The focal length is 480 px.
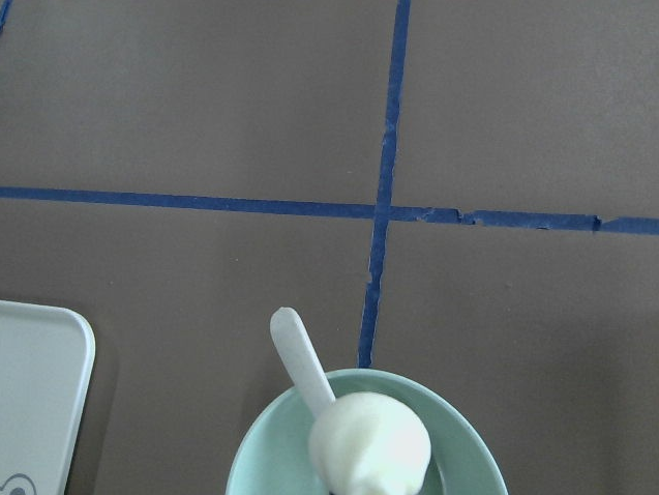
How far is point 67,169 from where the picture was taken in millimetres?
401

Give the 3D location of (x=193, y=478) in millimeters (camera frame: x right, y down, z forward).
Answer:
(-87, 149, 308)

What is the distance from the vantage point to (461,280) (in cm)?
29.4

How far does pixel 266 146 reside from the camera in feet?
1.164

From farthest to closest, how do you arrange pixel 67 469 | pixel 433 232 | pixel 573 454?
pixel 67 469 > pixel 433 232 > pixel 573 454

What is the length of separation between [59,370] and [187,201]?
0.155 metres

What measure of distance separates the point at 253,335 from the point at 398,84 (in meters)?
0.201

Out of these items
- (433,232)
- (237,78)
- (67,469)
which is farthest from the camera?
(237,78)

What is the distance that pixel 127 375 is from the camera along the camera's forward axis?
339mm

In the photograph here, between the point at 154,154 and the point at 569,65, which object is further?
the point at 154,154

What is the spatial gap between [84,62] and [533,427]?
45.6 centimetres

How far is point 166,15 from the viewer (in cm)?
41.6

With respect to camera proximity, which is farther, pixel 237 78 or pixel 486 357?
pixel 237 78

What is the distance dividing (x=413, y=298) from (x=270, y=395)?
0.110 metres

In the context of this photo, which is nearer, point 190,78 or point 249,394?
point 249,394

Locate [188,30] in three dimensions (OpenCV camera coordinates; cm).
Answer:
(-11.9, -18.4, 40.5)

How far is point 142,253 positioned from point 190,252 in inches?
1.62

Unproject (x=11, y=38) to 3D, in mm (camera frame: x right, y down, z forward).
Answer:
(-310, -204, 464)

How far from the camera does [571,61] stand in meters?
0.310

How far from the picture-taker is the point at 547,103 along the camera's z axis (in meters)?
0.307

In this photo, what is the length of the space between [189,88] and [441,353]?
28.3 centimetres

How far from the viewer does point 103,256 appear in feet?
1.212

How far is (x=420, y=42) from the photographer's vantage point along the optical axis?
1.123 ft
